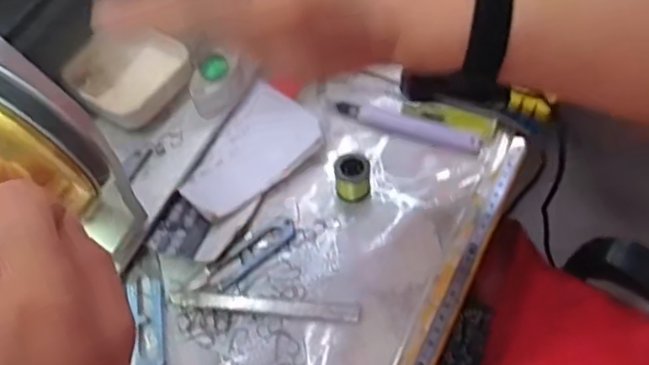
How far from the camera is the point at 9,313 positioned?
237mm

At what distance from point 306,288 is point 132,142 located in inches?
7.06

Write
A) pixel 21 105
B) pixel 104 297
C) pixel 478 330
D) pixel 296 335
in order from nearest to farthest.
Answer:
1. pixel 104 297
2. pixel 21 105
3. pixel 296 335
4. pixel 478 330

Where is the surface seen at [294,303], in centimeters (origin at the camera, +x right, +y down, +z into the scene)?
(-2.1, 8.6, 45.2)

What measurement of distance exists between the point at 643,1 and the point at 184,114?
338mm

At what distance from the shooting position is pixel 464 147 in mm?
505

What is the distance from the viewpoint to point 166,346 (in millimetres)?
441

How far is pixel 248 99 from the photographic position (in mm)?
524

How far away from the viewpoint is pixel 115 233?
1.450 feet

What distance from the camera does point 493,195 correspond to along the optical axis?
1.593ft

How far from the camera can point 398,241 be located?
1.547 ft

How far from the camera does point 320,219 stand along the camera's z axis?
485 mm

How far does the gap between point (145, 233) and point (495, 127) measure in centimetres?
28.5

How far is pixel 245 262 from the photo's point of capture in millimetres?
470

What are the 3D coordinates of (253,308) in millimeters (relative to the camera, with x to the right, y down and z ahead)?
(-50, 89, 452)

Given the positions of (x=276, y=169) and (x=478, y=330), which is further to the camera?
(x=478, y=330)

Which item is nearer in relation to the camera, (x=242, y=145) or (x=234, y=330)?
(x=234, y=330)

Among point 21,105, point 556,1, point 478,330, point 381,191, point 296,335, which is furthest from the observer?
point 478,330

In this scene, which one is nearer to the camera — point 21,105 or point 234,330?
point 21,105

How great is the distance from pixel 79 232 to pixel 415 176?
283 mm

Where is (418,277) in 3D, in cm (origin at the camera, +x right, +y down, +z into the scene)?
(6.9, 6.9, 45.5)

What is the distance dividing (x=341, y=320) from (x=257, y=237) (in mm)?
90
